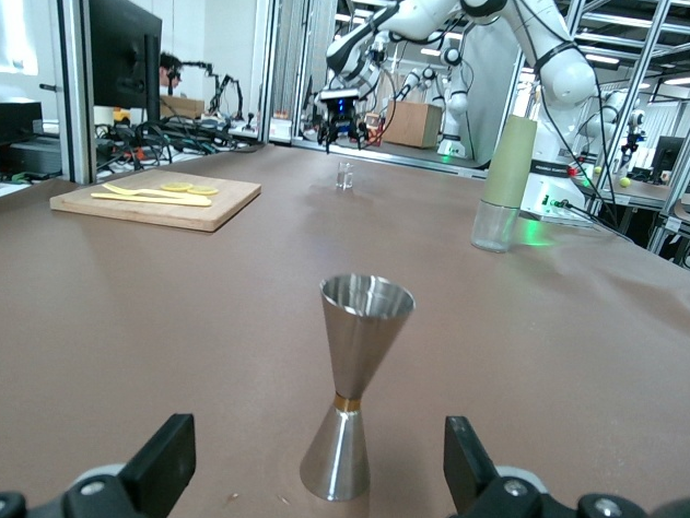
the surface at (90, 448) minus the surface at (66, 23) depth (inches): -17
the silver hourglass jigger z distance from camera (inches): 9
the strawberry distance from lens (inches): strawberry not visible
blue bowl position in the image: blue bowl not visible
